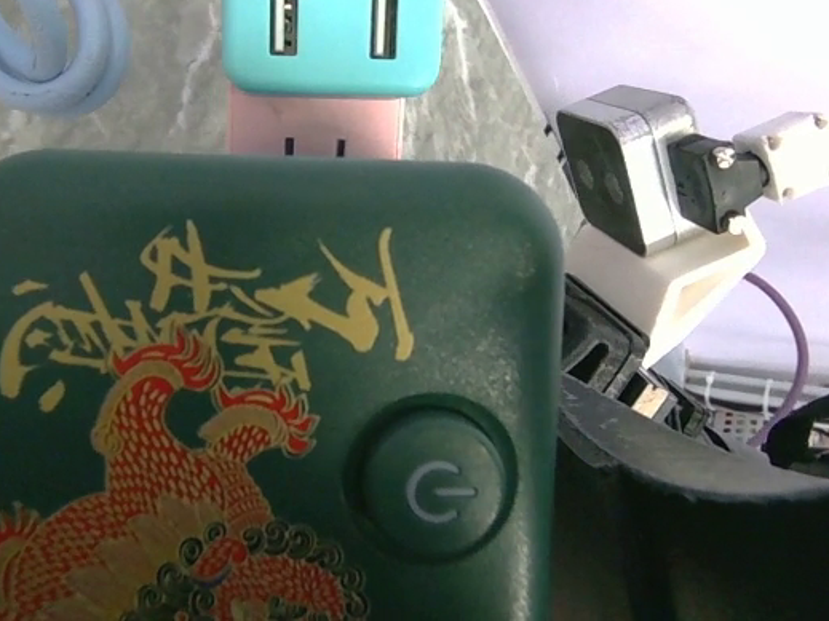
Prompt: Jaw opening for the power button at pixel x=433, y=476?
Response: 14 mm

Prompt: I want the one farther from the camera, the power button at pixel x=433, y=476 or the teal USB adaptor at pixel x=334, y=10.
[1] the power button
[2] the teal USB adaptor
Response: 2

Prompt: How far apart are the power button at pixel x=433, y=476 and the teal USB adaptor at pixel x=334, y=10 in real space, point to point?
[1] 26 mm
[2] 87 mm
[3] 48 mm
Response: 2

